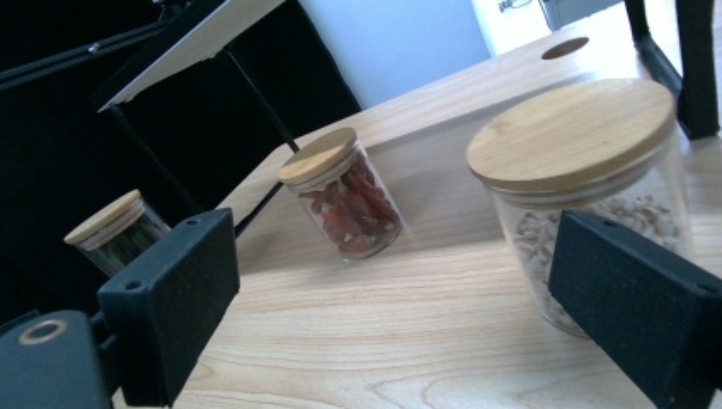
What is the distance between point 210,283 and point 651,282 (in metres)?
0.087

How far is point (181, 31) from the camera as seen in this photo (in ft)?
1.102

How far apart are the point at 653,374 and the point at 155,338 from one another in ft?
0.293

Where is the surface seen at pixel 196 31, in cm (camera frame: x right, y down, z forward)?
(-15.1, -15.9, 33.9)

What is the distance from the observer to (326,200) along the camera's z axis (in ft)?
1.036

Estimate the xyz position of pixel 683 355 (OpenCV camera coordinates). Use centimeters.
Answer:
(5.5, 2.5, 6.2)

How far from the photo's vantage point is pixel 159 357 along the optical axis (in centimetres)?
6.4

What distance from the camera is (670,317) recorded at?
0.064 meters

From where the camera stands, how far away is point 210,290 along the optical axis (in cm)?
8.1

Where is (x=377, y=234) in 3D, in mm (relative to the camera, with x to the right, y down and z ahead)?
(15, 27, 337)

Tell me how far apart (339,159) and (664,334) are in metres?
0.256

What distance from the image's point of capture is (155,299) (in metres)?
0.063

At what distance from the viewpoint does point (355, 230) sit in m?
0.333

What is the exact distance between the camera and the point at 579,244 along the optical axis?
85 millimetres

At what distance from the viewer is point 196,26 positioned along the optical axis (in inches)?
12.91
